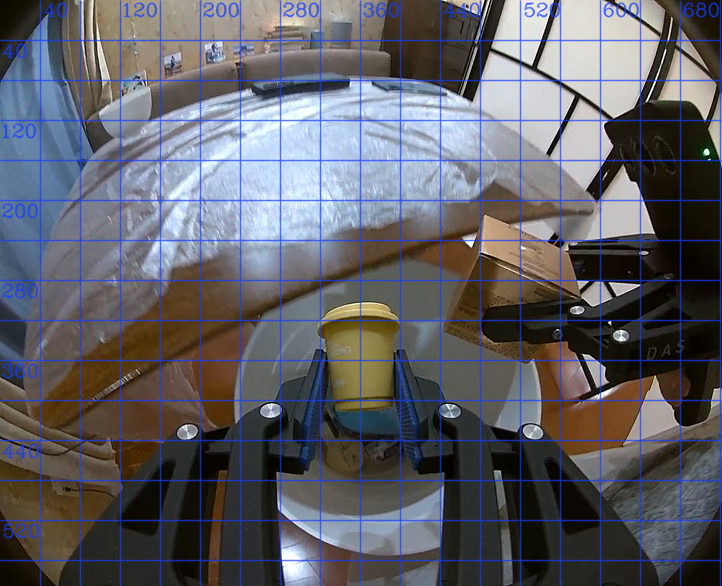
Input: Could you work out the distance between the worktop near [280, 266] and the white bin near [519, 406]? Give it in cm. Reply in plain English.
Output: About 26.6 cm apart.
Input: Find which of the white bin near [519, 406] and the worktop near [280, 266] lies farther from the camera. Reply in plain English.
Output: Farther: the white bin
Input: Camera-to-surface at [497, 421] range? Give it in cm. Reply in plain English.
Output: About 26.0 cm from the camera.
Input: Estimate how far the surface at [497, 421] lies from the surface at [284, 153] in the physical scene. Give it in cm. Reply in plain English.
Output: The distance is about 35.5 cm.
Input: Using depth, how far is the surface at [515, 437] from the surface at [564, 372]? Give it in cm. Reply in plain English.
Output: It's about 138.5 cm.
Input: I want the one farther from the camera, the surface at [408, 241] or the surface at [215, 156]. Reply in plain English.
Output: That's the surface at [215, 156].
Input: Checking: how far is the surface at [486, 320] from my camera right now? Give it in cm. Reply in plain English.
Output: Depth: 13.8 cm.
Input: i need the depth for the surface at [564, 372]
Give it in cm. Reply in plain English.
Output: 102.5 cm.
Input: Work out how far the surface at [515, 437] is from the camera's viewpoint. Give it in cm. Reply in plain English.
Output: About 6.4 cm from the camera.
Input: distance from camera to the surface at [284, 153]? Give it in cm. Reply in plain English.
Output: Maybe 23.1 cm.
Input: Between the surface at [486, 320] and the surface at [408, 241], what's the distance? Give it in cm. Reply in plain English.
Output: 7.6 cm or so.
